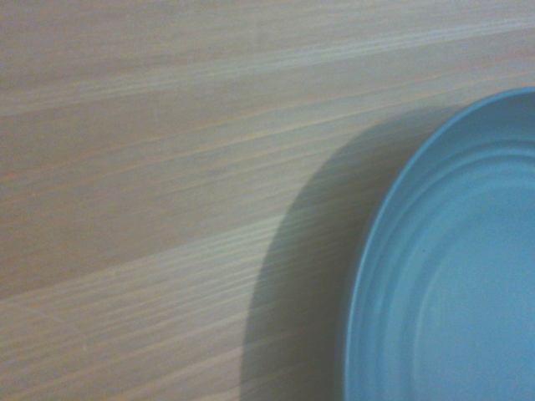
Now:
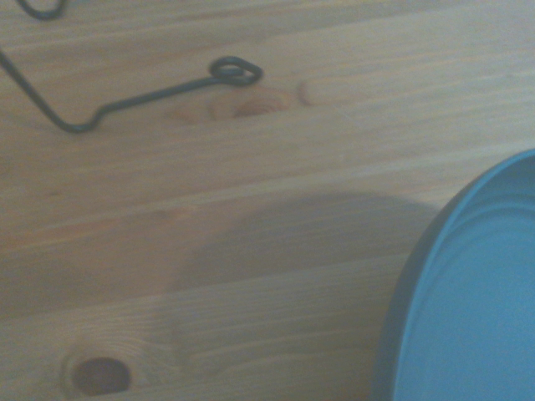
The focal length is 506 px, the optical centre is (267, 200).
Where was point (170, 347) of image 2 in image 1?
out of view
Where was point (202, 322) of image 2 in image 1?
[17, 374]
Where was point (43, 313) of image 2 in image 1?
out of view
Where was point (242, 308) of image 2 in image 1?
[103, 330]
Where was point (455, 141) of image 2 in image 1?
[410, 17]
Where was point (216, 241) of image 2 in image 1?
[30, 202]
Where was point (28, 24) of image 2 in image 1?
out of view
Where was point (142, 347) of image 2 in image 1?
out of view
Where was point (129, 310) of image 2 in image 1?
out of view
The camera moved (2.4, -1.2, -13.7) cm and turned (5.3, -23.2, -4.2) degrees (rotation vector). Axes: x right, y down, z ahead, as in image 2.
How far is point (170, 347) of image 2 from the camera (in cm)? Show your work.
Match in image 1: out of view, so can't triangulate
Depth by eye ≈ 27.5 cm
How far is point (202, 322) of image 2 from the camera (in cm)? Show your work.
Match in image 1: (17, 374)
Lens distortion: small
Without the rotation = (17, 374) rotated by (-5.3, 23.2, 4.2) degrees = (223, 396)
Disparity in y = 396 - 322 = 74 px
Pixels from centre = 396 - 200 = 196 px
Depth = (focal length * move down - pixels from centre * move ahead) / disparity = (506 * (-1.2) - 196 * (-13.7)) / 74 = (-607.2 - (-2685.2)) / 74 = 2078 / 74 = 28.1 cm
